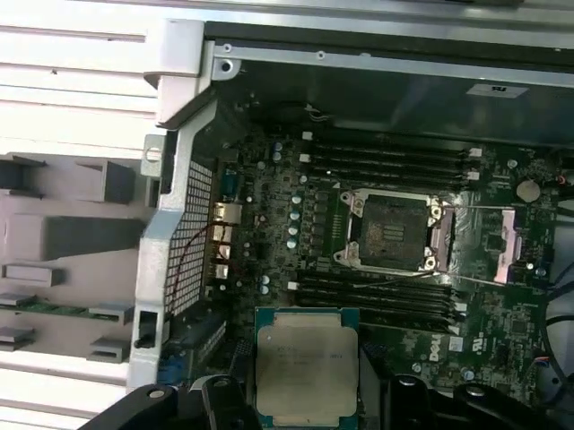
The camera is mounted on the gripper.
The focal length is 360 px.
Operator: Quick one: depth of the surface at (53, 196) (millimeters)?
Robot: 365 millimetres.
Operator: Determine the distance from the surface at (132, 321) to the surface at (521, 417). Measure in millimeters.
Robot: 340 millimetres.
Operator: Which one's nearer, the surface at (521, 417) or the surface at (347, 203)?
Robot: The surface at (521, 417).
Operator: The surface at (400, 174) vs the surface at (408, 66), which is nearer the lens?
Robot: The surface at (408, 66).
